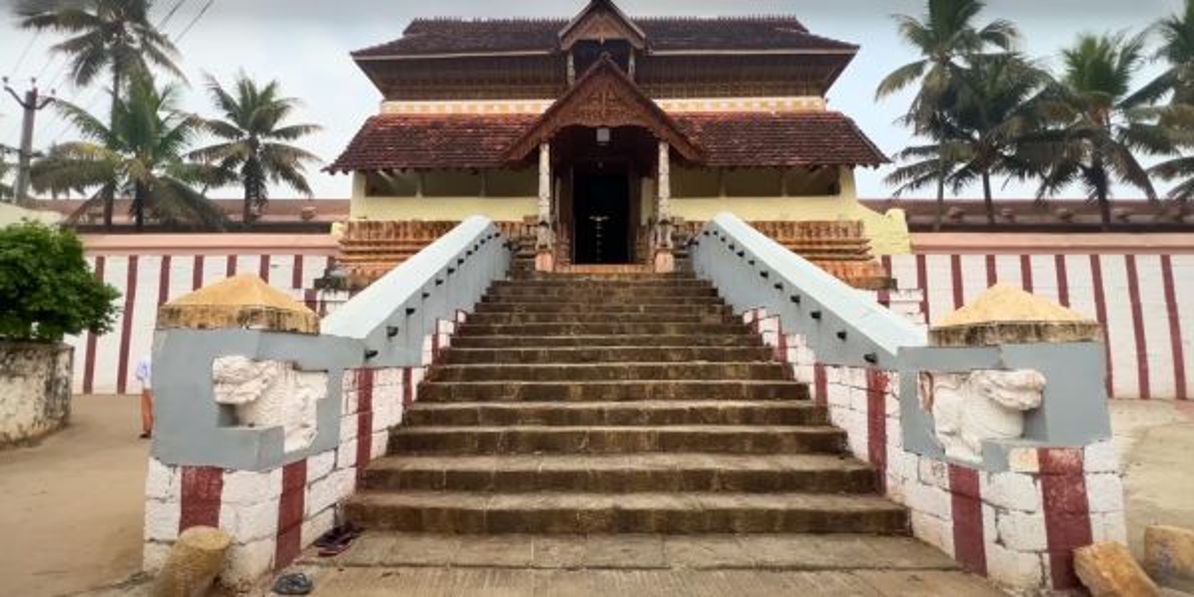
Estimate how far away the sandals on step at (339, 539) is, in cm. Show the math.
Edge pixels: (318, 555), (359, 527)
True span ~ 28.2 cm
Apparent span = sqrt((359 - 318)**2 + (555 - 527)**2) = 50 px
Focal length ~ 620 px
Depth = focal length * true span / apparent span = 620 * 28.2 / 50 = 349.7 cm
